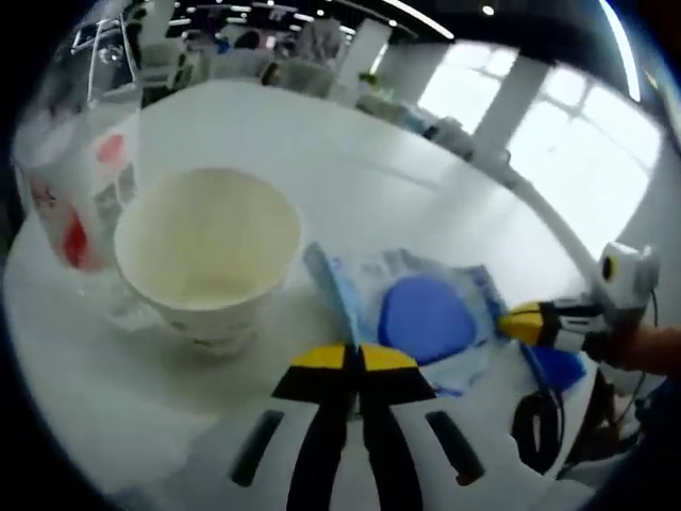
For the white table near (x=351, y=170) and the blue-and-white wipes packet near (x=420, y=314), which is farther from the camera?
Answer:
The white table.
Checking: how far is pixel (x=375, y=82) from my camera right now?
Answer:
271.6 centimeters.
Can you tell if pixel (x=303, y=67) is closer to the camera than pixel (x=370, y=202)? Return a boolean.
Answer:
False
